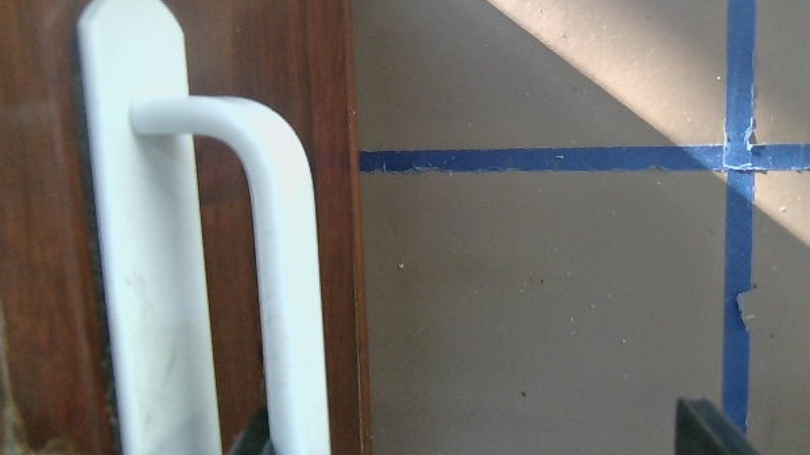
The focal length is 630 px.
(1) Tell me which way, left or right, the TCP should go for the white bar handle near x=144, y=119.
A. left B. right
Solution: A
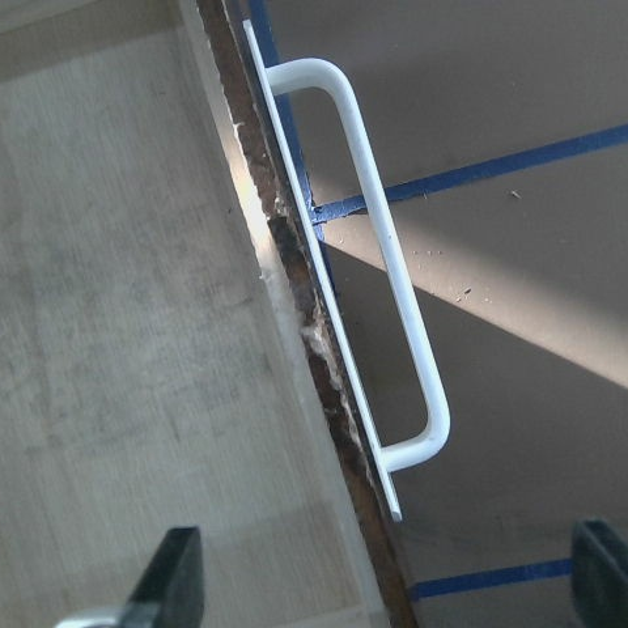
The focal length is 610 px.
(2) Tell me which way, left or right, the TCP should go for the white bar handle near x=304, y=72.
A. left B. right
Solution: A
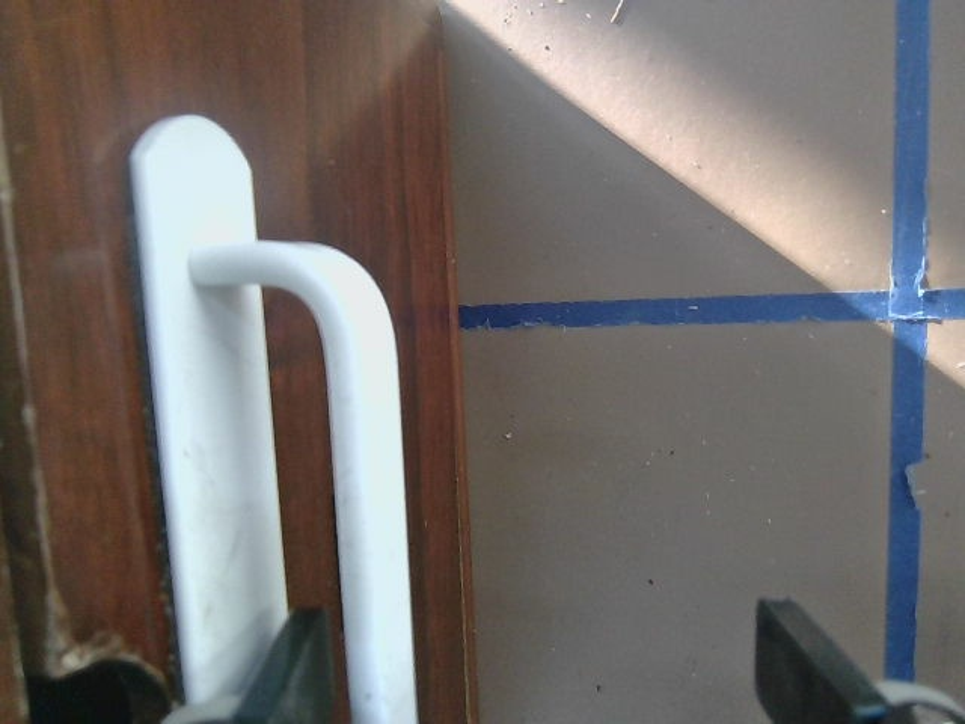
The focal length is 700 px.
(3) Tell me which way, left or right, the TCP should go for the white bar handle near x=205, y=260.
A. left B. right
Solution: A
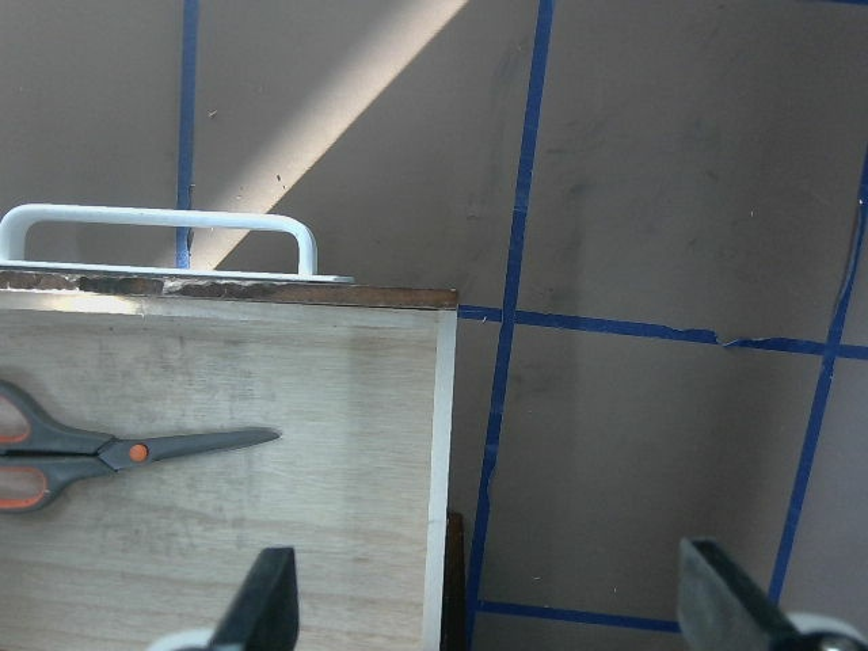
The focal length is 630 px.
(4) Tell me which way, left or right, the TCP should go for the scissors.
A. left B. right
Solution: A
